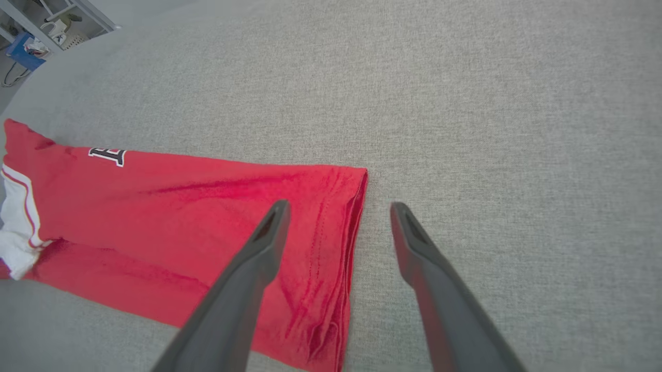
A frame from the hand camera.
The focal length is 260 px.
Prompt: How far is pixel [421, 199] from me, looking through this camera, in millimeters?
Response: 160 millimeters

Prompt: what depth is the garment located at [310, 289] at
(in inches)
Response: 6.4 inches

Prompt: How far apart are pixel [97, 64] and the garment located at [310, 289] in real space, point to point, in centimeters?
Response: 45.6 centimeters

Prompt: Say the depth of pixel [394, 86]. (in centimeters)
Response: 19.2 centimeters

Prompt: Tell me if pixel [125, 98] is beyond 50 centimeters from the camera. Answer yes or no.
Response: No

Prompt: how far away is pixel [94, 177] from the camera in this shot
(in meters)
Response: 0.240 meters

